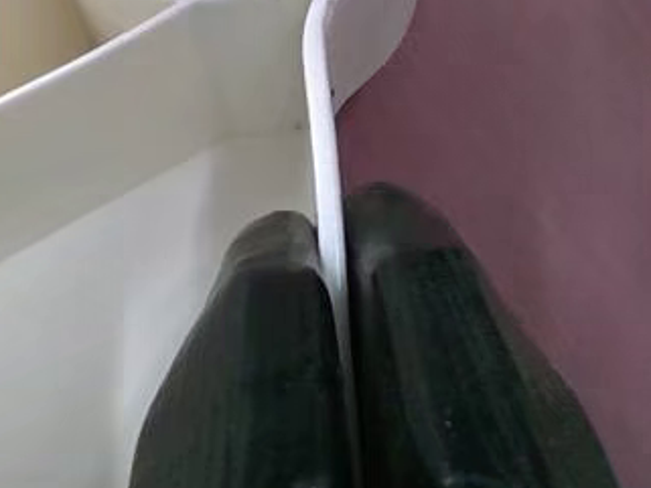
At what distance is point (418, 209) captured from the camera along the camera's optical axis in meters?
0.082

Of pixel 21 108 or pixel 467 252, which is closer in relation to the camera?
pixel 467 252

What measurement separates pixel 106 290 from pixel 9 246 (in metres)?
0.019

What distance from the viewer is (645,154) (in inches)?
5.98

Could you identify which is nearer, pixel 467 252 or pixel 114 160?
pixel 467 252

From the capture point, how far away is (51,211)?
142 millimetres

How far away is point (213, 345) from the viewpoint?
0.222 ft

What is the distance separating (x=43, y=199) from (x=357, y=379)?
86mm

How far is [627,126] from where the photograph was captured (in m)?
0.154

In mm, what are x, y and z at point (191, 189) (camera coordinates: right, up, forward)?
(-24, 10, 148)

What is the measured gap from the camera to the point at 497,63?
0.522 ft

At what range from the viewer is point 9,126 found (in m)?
0.123

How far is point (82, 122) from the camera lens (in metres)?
0.128

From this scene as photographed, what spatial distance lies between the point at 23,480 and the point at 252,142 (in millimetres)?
69

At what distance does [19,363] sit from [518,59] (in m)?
0.108

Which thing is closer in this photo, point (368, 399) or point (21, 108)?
point (368, 399)

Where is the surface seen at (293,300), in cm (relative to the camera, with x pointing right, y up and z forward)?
(-0.3, -0.5, 6.9)

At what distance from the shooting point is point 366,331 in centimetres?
7.2

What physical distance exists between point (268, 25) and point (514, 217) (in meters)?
0.057

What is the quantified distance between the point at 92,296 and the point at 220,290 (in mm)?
78

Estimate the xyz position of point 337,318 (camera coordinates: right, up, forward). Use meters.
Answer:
(0.001, -0.007, 0.076)
